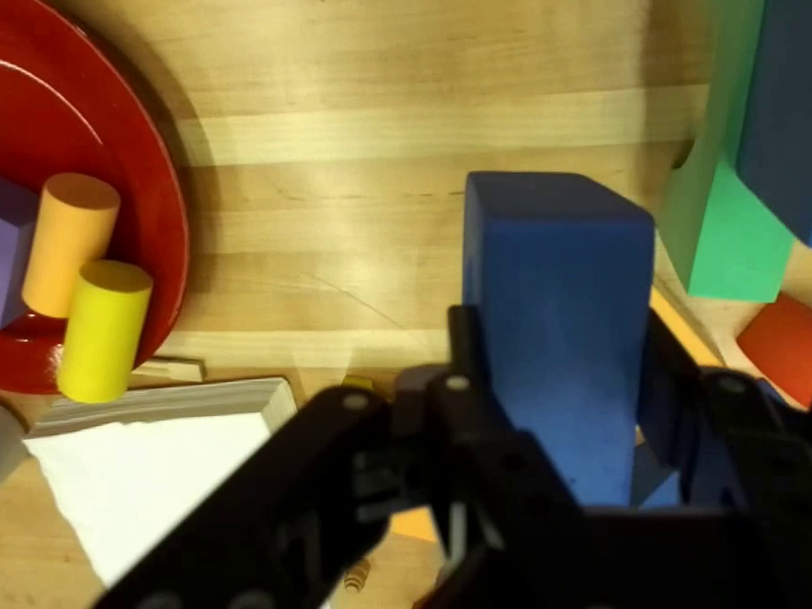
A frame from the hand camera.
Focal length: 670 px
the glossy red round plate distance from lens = 36.7 centimetres.
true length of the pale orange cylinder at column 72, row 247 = 8.2 centimetres.
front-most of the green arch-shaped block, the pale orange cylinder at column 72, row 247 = The green arch-shaped block.
